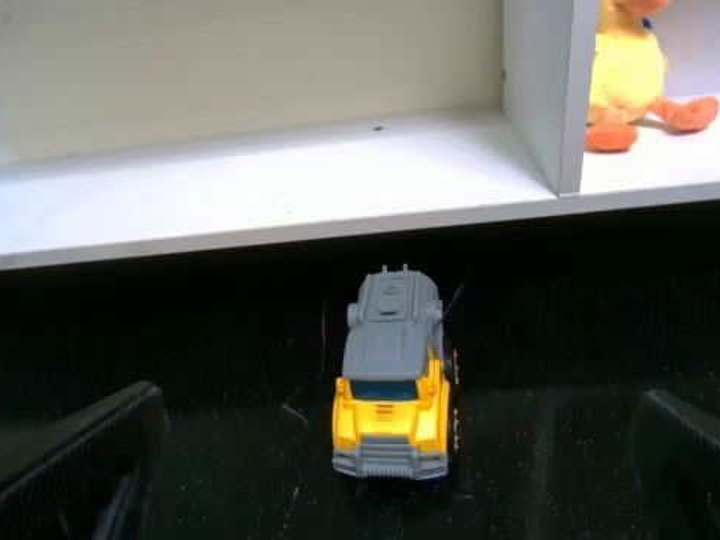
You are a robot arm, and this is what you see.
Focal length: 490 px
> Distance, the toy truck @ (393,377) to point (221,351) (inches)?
Estimated: 7.2 in.
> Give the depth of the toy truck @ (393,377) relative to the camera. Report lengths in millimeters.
Its depth is about 225 mm.
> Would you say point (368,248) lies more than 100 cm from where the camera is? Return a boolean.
false
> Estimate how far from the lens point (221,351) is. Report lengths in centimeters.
The depth is 36.5 cm.
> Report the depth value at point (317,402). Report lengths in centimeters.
30.8 cm.
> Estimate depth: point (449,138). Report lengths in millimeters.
It's about 392 mm away.
